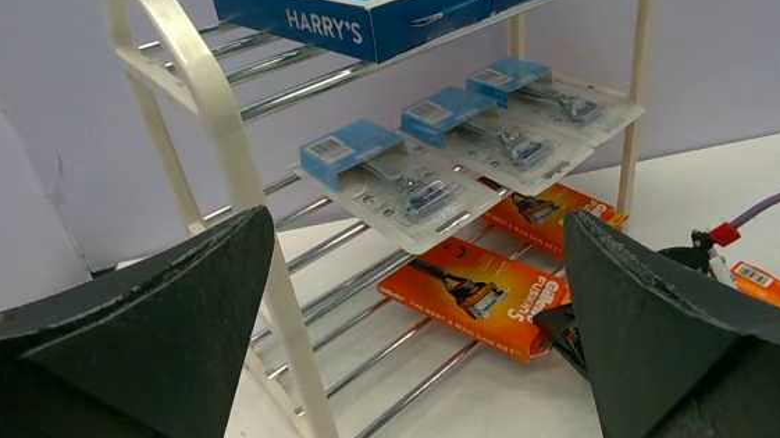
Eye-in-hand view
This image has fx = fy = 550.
Query: How far into the scene is the orange pack located at (x=466, y=287), counting from the camera?
Result: 0.568m
Query: Determine if the blue box located at (x=362, y=6) is positioned left of the end effector.
Result: yes
Query: What is the remaining forward travel for the fingers to reach the blue box located at (x=362, y=6)?
Result: 0.181m
Query: Side offset from my fingertips to the orange pack located at (x=466, y=287)?
Result: 0.032m to the right
